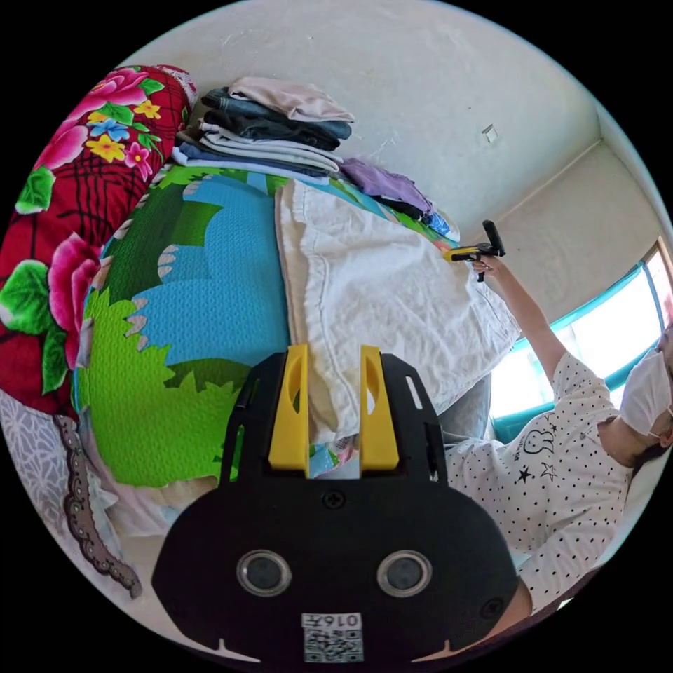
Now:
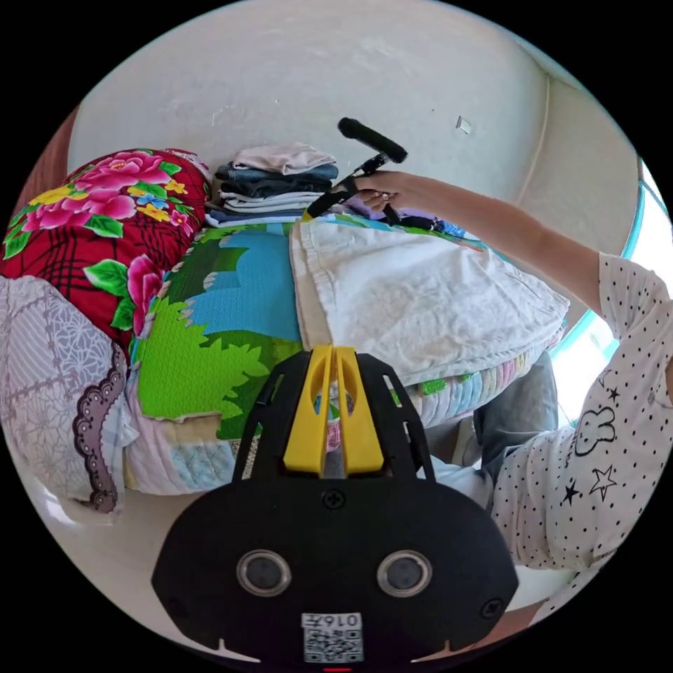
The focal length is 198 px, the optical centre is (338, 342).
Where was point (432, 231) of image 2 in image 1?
[420, 223]
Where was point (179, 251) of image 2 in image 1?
[127, 206]
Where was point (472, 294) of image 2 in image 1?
[452, 317]
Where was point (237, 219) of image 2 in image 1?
[212, 159]
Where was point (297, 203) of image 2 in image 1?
[292, 156]
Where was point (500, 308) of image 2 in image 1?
[469, 332]
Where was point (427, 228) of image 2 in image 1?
[415, 219]
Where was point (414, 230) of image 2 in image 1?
[406, 222]
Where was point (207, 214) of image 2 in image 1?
[176, 148]
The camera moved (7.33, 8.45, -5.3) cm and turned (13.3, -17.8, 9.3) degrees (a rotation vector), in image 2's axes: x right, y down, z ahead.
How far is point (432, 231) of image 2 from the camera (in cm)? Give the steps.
Same point in image 1: (420, 223)
Lens distortion: too large to triangulate
Estimated depth ≈ 78.4 cm
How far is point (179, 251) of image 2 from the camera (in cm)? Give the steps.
Same point in image 1: (127, 206)
Lens distortion: too large to triangulate
Estimated depth ≈ 27.9 cm
